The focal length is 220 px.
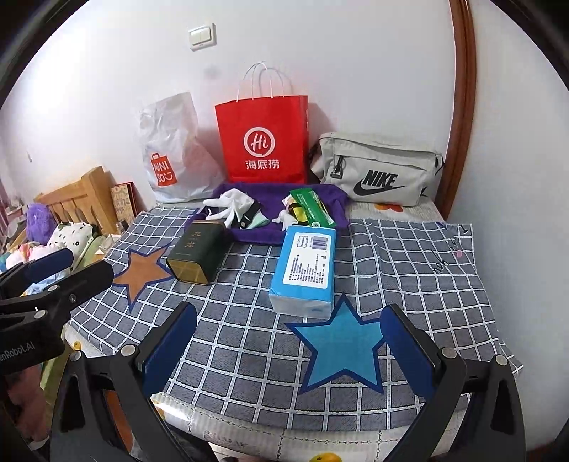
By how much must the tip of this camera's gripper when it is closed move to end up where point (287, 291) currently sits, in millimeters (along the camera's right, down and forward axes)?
(-3, 33, 171)

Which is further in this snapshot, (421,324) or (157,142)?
(157,142)

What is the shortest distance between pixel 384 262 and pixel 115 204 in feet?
3.74

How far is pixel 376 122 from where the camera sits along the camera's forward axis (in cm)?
55.3

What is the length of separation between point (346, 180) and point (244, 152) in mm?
286

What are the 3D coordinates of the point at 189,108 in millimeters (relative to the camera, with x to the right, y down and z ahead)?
(-262, -350, 454)

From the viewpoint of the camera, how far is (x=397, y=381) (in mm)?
228

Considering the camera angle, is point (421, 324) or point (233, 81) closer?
point (421, 324)

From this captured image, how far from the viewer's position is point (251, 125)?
50.4 centimetres

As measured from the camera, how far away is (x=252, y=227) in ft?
1.61

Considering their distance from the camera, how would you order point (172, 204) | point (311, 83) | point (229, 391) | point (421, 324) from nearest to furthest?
1. point (229, 391)
2. point (421, 324)
3. point (311, 83)
4. point (172, 204)

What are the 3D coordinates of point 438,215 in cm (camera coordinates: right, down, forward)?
(43.3, -7.5, 52.6)

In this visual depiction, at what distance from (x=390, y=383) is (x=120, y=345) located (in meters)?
0.43

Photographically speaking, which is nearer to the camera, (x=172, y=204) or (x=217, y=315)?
(x=217, y=315)

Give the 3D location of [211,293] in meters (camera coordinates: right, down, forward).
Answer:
(-0.139, 0.092, 0.367)

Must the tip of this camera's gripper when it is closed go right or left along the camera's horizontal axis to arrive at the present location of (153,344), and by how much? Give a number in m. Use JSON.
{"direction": "left", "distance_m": 0.055}

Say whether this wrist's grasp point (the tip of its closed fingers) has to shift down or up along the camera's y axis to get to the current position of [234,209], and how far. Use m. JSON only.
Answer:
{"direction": "up", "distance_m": 0.112}

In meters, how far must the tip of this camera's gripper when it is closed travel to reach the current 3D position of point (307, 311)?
0.20

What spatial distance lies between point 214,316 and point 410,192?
558 millimetres

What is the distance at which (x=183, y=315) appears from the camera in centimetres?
9.3

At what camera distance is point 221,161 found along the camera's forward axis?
675mm

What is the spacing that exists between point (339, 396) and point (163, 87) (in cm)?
93.3

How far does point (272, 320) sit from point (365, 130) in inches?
23.05

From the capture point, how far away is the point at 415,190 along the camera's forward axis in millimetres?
519

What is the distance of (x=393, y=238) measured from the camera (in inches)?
18.08

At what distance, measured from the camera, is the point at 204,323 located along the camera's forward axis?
319 mm

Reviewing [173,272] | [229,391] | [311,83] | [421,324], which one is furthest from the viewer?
[311,83]
